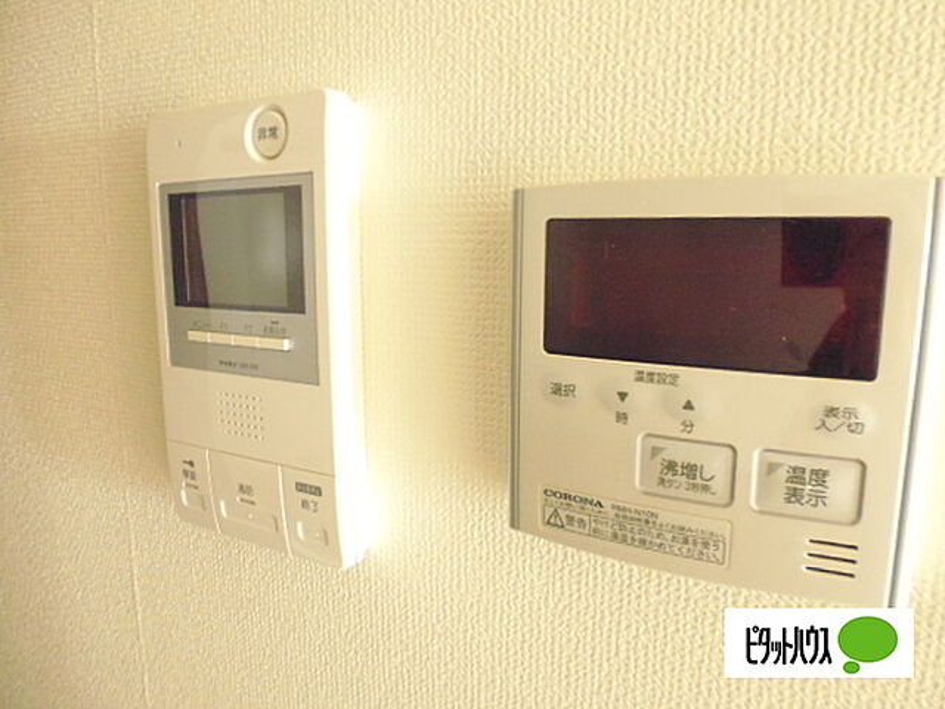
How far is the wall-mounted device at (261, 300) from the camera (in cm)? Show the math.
Endpoints: (261, 99), (275, 550)
True size ≈ 20.9 cm
Size in pixels = √((275 − 261)² + (550 − 99)²) = 451 px
Focal length ≈ 660 px
Distance = focal length × true size / size in pixels = 660 × 20.9 / 451 = 30.6 cm
